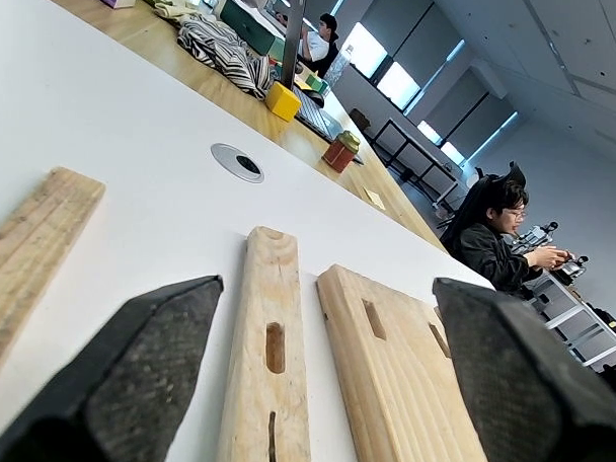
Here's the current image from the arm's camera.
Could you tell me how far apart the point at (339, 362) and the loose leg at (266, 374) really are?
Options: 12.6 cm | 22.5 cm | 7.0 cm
7.0 cm
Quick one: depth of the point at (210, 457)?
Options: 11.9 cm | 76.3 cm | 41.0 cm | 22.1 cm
11.9 cm
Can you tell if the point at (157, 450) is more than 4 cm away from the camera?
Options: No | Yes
Yes
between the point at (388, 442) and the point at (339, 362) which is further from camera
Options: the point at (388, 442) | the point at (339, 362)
the point at (339, 362)
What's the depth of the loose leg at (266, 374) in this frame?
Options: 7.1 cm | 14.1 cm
14.1 cm
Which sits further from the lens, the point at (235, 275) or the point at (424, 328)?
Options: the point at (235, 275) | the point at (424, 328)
the point at (424, 328)
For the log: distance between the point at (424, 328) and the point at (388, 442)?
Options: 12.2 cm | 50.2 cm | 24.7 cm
12.2 cm
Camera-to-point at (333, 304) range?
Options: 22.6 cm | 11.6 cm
22.6 cm
